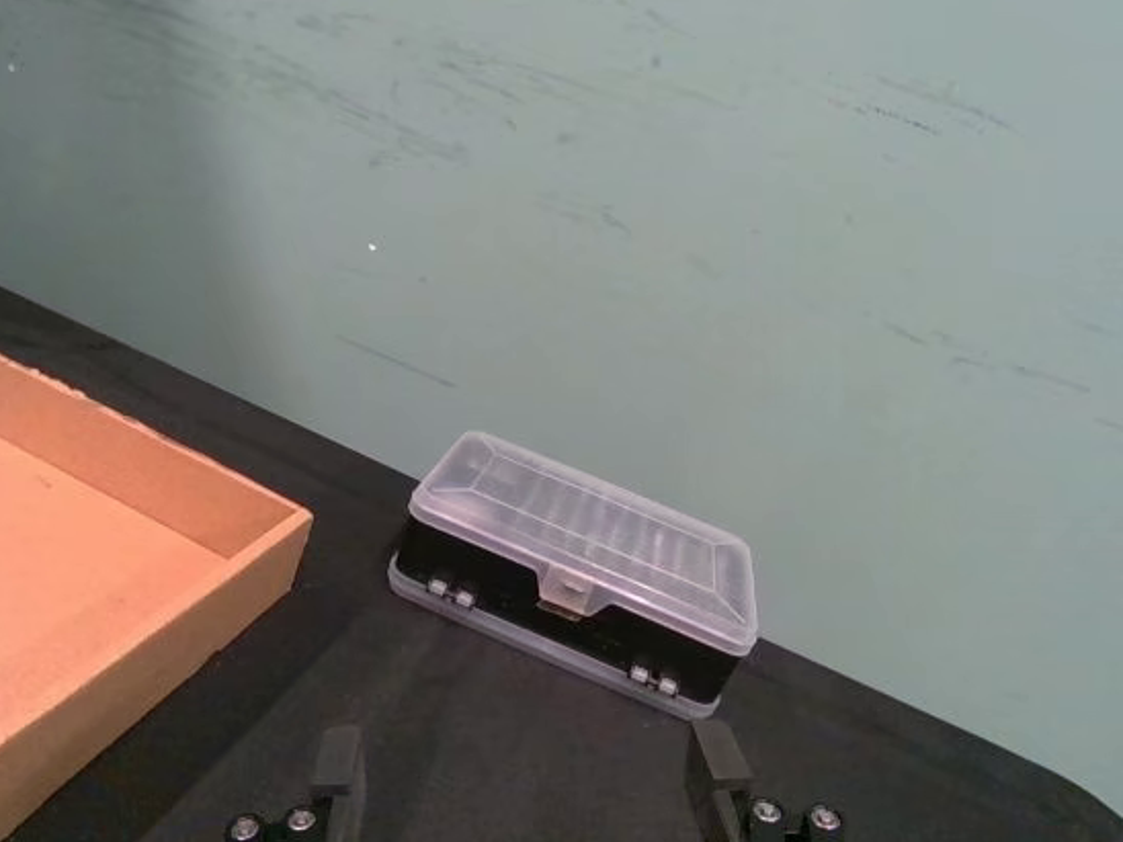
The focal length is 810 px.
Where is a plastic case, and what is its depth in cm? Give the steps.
Location: (578, 568)
Opposite edges: (408, 502), (754, 648)
Size in the image = √((754 − 408)² + (648 − 502)²) = 376 px
Real size ≈ 15.4 cm
Distance from the camera = focal length × real size / size in the image = 810 × 15.4 / 376 = 33.2 cm
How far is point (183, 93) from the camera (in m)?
0.719
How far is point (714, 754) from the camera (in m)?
0.150
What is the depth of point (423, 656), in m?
0.333
